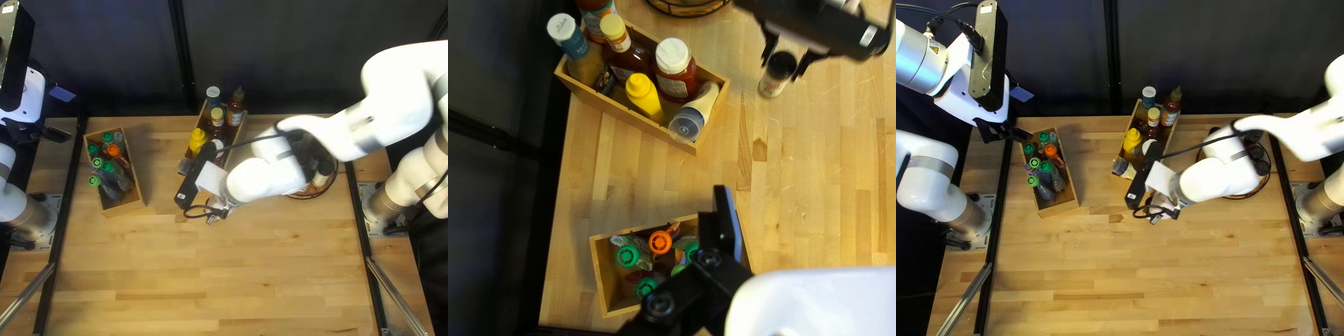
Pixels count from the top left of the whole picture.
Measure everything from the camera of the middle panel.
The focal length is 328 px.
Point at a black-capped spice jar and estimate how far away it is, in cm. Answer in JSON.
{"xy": [774, 84], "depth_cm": 54.8}
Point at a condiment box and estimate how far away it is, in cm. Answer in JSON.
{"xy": [606, 105], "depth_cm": 60.8}
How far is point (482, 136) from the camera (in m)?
0.66
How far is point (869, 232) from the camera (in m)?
0.61
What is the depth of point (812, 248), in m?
0.61
